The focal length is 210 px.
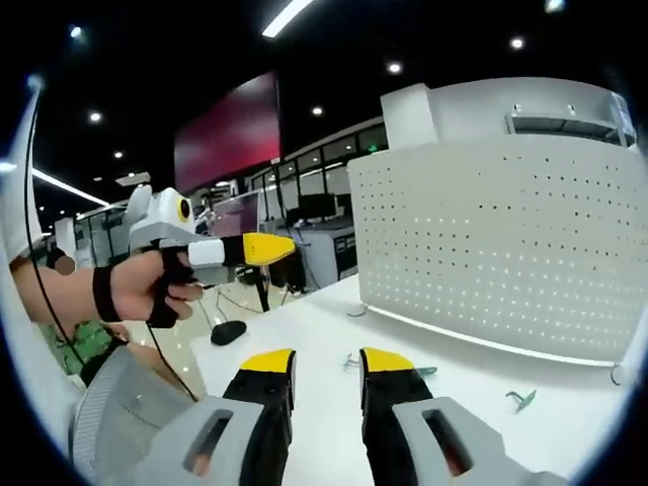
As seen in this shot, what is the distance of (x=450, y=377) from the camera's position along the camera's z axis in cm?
25.9

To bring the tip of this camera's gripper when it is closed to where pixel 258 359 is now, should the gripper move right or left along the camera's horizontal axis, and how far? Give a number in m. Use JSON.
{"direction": "left", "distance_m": 0.044}

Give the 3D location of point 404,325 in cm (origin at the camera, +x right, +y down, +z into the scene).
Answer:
(17.2, 16.7, 43.6)

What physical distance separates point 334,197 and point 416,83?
226.2 cm

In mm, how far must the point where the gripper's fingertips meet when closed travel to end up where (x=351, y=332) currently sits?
343

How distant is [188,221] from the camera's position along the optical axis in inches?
8.20

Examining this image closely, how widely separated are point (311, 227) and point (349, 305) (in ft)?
7.539

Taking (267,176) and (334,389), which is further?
(267,176)

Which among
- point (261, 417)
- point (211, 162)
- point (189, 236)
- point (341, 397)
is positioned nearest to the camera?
point (261, 417)

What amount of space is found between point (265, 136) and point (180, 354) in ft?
6.569

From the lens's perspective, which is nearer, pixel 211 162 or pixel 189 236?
pixel 189 236

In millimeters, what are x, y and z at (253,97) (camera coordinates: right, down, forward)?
(-247, -512, 551)

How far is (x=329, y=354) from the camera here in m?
0.379

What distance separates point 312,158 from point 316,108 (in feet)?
5.835

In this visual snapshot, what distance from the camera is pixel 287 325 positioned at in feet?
1.651

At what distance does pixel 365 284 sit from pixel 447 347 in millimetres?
262

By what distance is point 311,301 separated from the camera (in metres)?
0.630

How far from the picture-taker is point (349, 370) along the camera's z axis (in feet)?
1.085

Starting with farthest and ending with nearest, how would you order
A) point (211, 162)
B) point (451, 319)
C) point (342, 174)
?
point (342, 174)
point (211, 162)
point (451, 319)

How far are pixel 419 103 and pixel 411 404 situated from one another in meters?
3.002

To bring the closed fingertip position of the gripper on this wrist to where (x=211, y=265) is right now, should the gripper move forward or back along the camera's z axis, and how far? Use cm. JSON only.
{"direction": "forward", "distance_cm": 3.6}

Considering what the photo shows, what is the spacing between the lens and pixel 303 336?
449 millimetres

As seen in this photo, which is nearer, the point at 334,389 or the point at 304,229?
the point at 334,389

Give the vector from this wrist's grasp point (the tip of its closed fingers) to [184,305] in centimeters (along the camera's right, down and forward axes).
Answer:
(-16.1, 0.2, 5.5)

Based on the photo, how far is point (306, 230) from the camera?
2666 mm

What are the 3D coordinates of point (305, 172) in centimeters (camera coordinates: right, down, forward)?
(-54.7, -192.7, 503.0)

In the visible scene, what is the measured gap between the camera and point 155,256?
0.156 m
